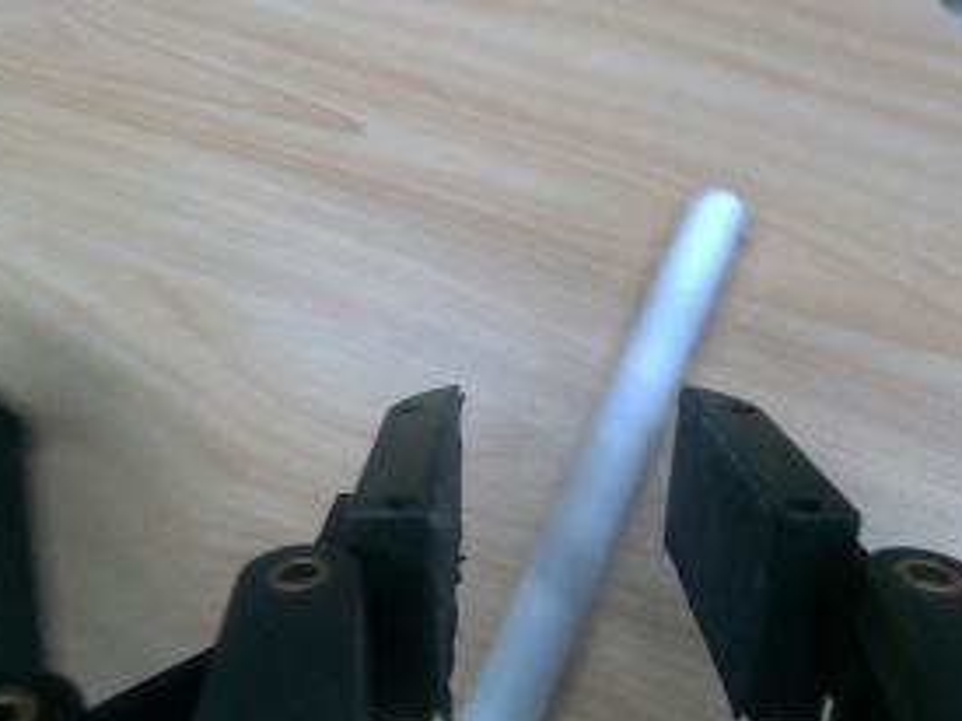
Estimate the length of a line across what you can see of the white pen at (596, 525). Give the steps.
True size ≈ 1.2 cm
Opposite edges: (557, 509), (618, 535)
Size in the image = √((618 − 557)² + (535 − 509)²) = 66 px
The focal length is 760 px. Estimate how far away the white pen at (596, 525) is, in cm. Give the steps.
Depth = focal length × true size ÷ size in the image = 760 × 1.2 ÷ 66 = 13.8 cm
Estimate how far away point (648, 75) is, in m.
0.187
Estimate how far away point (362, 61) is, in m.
0.198
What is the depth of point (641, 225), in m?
0.171
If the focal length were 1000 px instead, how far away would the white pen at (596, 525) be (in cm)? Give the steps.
Depth = focal length × true size ÷ size in the image = 1000 × 1.2 ÷ 66 = 18.2 cm
